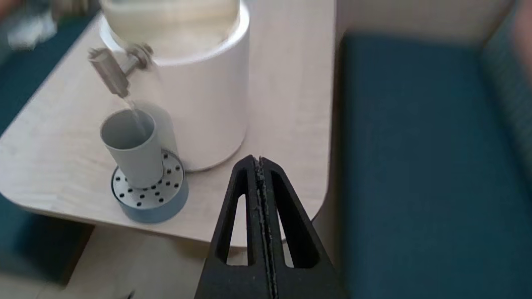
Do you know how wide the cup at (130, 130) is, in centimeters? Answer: around 6.7 centimeters
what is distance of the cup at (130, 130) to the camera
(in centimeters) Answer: around 47.5 centimeters
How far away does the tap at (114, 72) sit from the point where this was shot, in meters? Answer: around 0.378 meters
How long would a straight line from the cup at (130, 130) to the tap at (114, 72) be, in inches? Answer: around 4.3 inches
